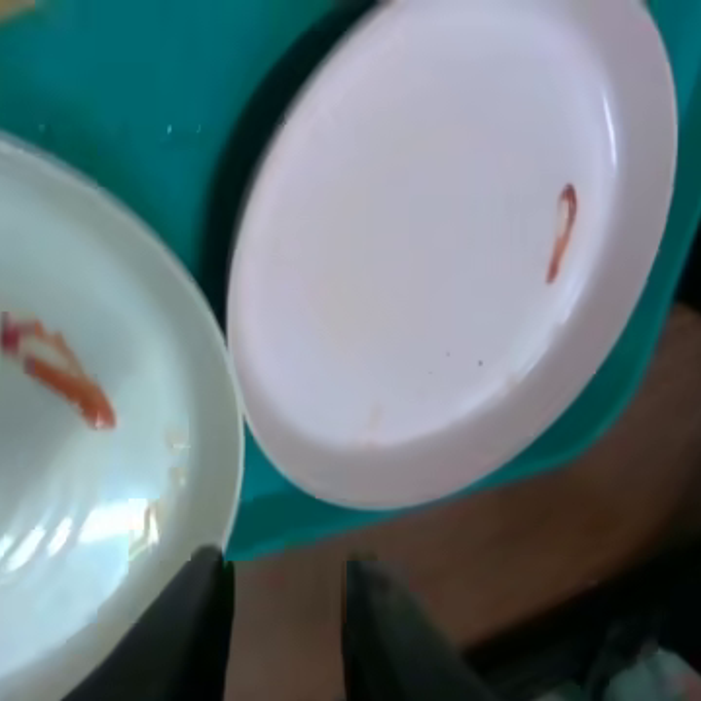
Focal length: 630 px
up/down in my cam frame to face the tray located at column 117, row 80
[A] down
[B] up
[B] up
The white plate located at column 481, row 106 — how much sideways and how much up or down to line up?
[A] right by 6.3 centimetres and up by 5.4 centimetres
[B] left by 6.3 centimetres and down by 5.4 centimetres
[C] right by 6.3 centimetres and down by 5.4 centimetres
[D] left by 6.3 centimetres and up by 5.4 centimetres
[A] right by 6.3 centimetres and up by 5.4 centimetres
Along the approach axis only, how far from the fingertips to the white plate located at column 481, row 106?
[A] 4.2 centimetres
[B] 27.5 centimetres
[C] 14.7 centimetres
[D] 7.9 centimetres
[C] 14.7 centimetres
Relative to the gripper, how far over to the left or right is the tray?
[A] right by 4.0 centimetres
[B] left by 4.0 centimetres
[B] left by 4.0 centimetres
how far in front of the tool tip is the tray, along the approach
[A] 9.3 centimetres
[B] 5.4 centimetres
[A] 9.3 centimetres
